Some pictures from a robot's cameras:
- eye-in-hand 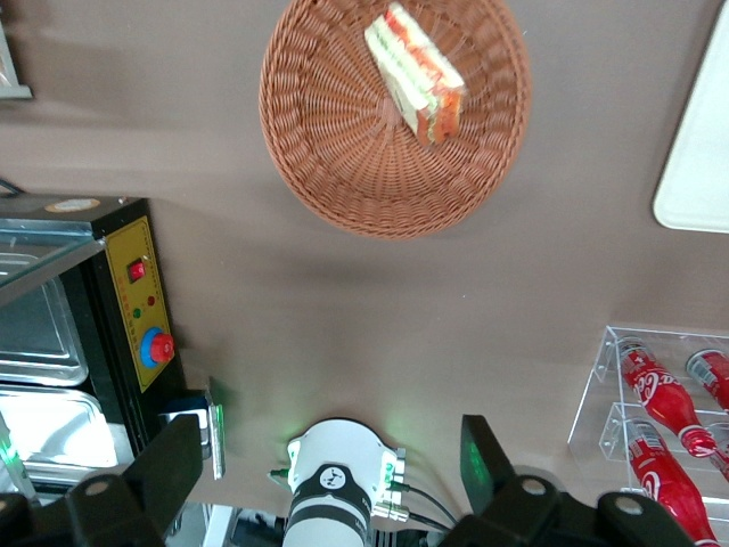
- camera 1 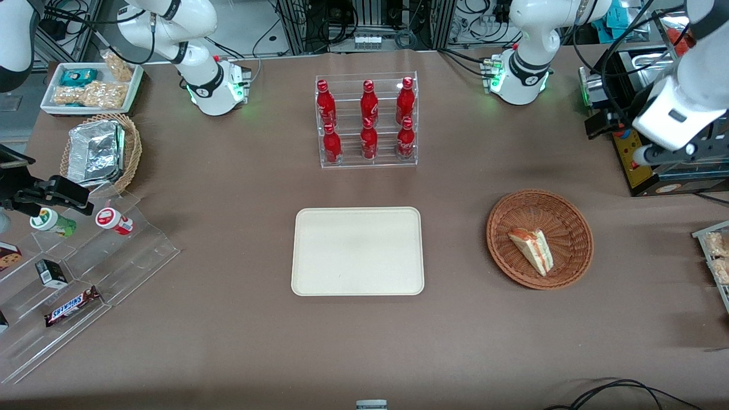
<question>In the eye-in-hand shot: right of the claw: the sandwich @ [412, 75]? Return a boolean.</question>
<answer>true</answer>
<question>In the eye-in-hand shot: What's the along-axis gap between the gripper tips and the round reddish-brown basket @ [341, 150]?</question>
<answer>Around 41.0 centimetres forward.</answer>
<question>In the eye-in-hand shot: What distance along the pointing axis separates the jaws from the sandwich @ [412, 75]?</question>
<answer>Roughly 29.0 centimetres ahead of the tips.</answer>
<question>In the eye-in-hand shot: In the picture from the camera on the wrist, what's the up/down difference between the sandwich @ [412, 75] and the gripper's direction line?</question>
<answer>Looks like 20.0 centimetres up.</answer>
